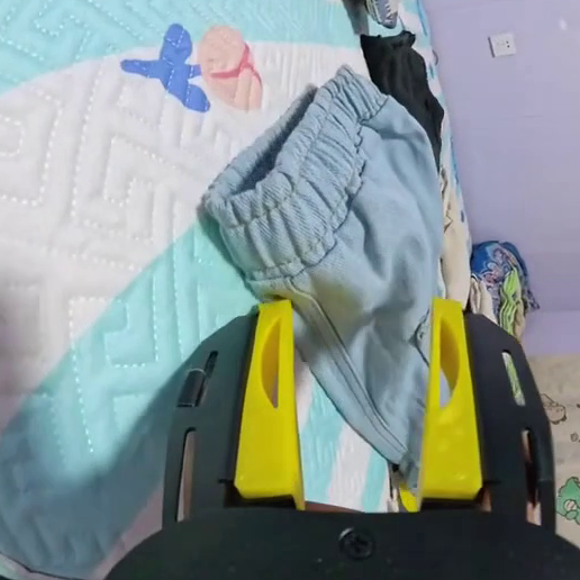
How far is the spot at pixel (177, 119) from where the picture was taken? approx. 5.9 inches
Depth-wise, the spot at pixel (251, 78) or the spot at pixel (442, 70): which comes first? the spot at pixel (251, 78)
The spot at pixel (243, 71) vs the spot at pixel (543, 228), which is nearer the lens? the spot at pixel (243, 71)
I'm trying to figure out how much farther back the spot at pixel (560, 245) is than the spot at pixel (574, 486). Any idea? approx. 24.8 inches
